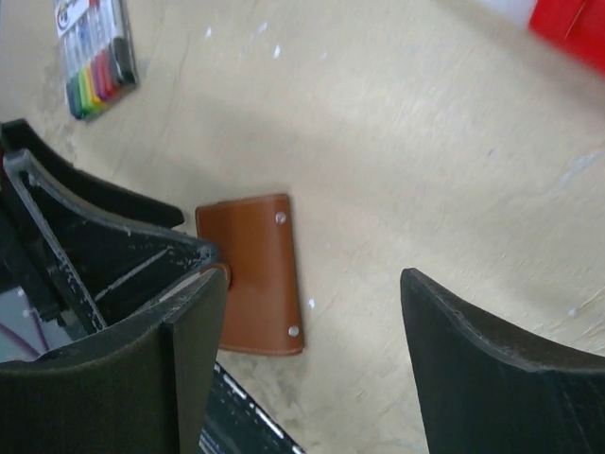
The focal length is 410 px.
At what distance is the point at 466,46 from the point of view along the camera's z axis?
0.197 m

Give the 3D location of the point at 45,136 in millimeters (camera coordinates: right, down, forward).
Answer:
(-297, -104, 483)

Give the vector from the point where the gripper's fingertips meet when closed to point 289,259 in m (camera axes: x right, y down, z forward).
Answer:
(-0.012, 0.003, 0.113)

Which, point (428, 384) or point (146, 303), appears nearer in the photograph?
point (428, 384)

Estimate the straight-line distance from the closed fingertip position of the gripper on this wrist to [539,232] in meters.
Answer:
0.111

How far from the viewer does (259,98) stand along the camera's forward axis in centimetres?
28.1

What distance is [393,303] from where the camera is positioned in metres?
0.229

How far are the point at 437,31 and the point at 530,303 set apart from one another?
0.141 meters

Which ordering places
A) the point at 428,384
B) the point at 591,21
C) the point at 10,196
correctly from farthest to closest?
the point at 10,196
the point at 591,21
the point at 428,384

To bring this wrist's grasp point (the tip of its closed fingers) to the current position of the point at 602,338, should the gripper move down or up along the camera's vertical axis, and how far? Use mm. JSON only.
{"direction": "down", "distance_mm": 30}

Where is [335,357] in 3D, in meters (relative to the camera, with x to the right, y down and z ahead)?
(0.021, 0.082, 0.256)

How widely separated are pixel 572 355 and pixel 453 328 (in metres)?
0.024

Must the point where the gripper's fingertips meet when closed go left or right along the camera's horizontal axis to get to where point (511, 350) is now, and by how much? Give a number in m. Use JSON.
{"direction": "right", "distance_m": 0.035}

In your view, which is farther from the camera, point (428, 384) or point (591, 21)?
point (591, 21)

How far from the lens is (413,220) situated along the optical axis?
219 millimetres

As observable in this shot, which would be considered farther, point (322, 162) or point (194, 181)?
point (194, 181)

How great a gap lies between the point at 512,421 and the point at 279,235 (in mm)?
205

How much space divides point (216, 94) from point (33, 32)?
1.083 feet

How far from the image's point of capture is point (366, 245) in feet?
0.779

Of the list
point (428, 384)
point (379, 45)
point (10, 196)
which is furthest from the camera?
point (379, 45)

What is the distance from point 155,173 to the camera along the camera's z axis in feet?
1.172

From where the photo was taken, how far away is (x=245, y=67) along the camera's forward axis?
0.939 feet

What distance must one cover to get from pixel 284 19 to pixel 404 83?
9.8 centimetres

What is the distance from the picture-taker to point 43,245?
200 mm

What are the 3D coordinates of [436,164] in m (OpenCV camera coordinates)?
(0.069, -0.032, 0.210)

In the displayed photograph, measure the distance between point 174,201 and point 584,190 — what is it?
285 mm

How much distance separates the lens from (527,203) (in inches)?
7.28
